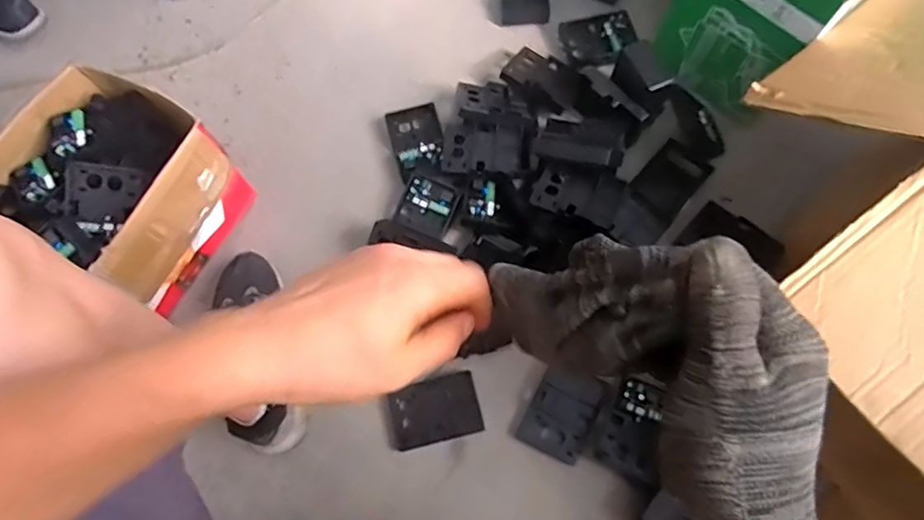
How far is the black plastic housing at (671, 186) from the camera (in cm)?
89.2
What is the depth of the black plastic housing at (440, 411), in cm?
77.3
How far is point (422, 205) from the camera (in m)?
0.84
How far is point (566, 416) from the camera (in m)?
0.77
